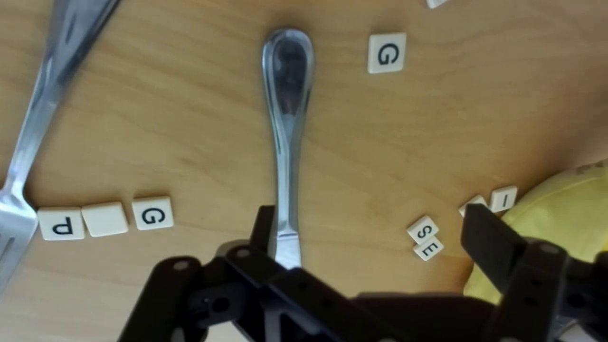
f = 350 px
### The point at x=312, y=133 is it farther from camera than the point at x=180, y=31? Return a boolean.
True

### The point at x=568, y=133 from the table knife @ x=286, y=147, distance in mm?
Roughly 203 mm.

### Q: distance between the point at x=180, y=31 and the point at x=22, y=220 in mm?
Roughly 124 mm.

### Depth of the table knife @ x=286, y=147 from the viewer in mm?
Roughly 190 mm.

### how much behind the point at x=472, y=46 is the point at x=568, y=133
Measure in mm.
Roughly 52 mm.

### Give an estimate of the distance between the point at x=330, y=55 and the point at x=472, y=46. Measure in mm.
Roughly 82 mm.

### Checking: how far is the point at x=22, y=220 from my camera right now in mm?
Roughly 175 mm.

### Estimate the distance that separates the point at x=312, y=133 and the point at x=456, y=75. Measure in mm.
Roughly 89 mm.

